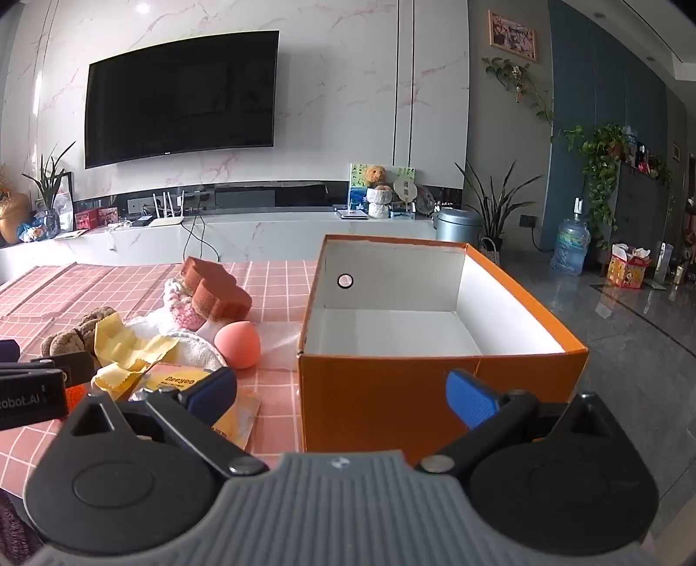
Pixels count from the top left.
Prompt: How far off is the spot at (609, 220) from whoever took this picture? Round it. Answer in a sentence.
Response: The camera sees the spot at (609, 220) at a depth of 1.8 m.

Prompt: Judge whether the spot at (444, 381) lies more than 0.35 m away from the camera.
Response: no

Prompt: Is the spot at (377, 154) nearer than 0.75 m to the camera or not?
Response: no

